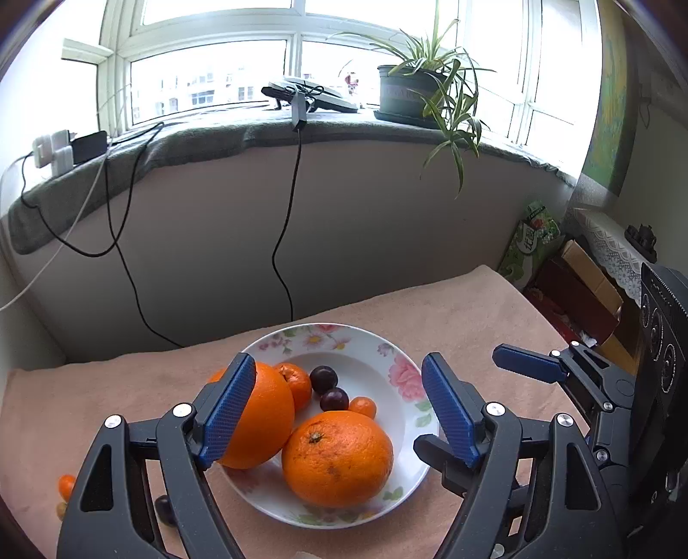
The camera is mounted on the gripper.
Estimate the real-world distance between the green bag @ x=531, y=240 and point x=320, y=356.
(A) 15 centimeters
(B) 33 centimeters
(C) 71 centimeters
(C) 71 centimeters
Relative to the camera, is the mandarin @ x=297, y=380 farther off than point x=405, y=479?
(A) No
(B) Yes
(B) Yes
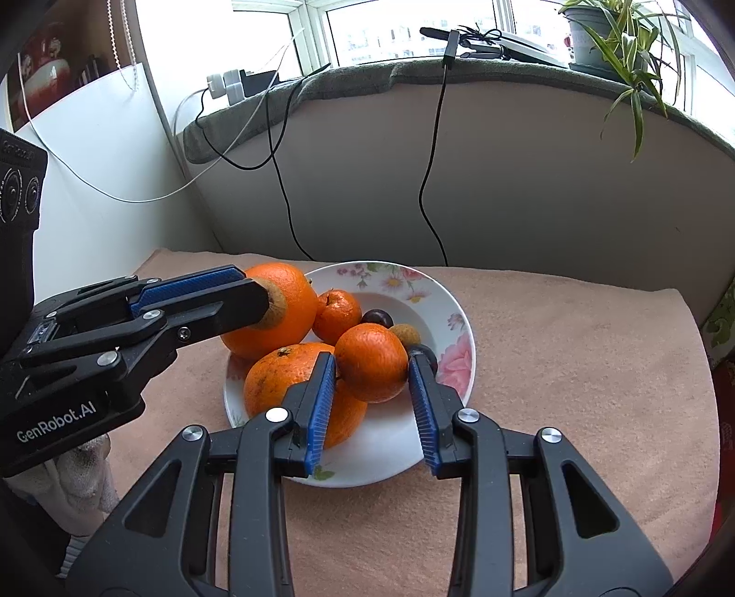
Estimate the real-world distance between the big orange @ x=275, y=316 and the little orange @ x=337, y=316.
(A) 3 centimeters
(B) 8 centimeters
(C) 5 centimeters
(C) 5 centimeters
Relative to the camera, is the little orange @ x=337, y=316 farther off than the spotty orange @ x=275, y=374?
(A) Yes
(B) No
(A) Yes
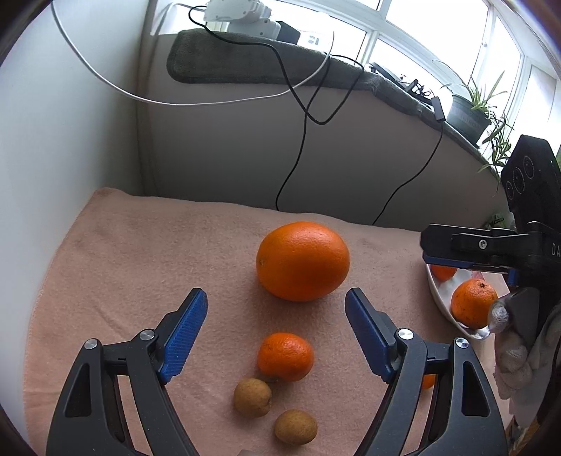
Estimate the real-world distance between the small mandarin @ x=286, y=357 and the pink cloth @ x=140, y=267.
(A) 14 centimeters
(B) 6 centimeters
(A) 14 centimeters
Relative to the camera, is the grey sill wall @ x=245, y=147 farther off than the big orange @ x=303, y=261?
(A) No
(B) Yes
(B) Yes
